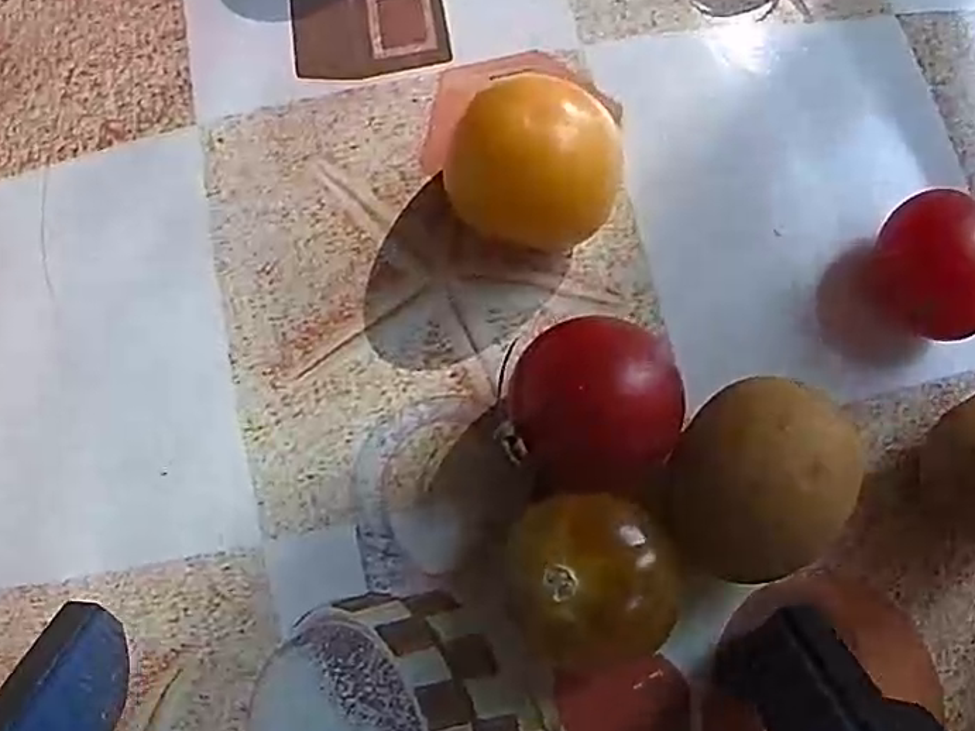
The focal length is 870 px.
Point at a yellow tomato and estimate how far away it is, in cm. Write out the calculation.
Position in the image: (536, 162)
Edge pixels: (453, 137), (619, 184)
Size in pixels = √((619 - 453)² + (184 - 137)²) = 173 px
Physical size ≈ 2.3 cm
Depth = focal length · physical size / size in pixels = 870 · 2.3 / 173 = 11.6 cm
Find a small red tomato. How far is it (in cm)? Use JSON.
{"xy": [943, 258], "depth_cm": 10.9}
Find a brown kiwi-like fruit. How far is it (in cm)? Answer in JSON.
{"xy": [764, 481], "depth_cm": 9.9}
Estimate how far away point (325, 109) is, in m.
0.132
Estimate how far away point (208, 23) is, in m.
0.135
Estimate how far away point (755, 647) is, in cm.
11.0
